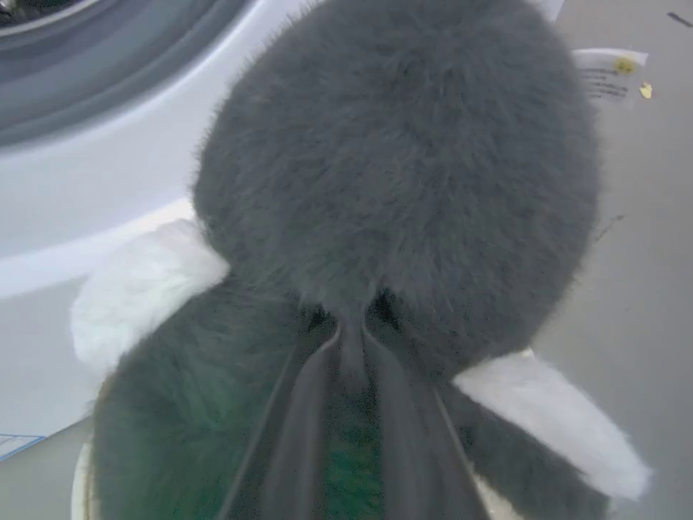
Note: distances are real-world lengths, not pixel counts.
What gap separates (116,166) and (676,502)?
1.803ft

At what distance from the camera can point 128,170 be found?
19.0cm

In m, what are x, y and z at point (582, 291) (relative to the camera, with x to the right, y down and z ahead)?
(0.298, 0.040, 0.438)

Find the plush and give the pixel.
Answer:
(399,159)

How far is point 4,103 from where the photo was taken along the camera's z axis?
0.472ft

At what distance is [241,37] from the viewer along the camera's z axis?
6.54 inches

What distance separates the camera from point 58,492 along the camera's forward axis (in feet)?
1.170

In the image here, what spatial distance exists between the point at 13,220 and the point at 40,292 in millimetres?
46

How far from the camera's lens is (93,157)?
17.7 centimetres

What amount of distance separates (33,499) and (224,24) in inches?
19.09

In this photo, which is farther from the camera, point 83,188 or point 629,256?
point 629,256

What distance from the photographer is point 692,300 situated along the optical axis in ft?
1.387

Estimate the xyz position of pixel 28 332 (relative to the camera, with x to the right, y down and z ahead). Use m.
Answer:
(-0.204, 0.047, 0.224)

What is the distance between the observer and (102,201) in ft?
0.646

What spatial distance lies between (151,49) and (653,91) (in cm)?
82.8

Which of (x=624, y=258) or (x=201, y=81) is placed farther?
(x=624, y=258)

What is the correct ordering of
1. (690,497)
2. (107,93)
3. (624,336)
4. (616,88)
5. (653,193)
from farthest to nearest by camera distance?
1. (616,88)
2. (653,193)
3. (624,336)
4. (690,497)
5. (107,93)

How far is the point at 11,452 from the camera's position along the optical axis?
1.117 feet
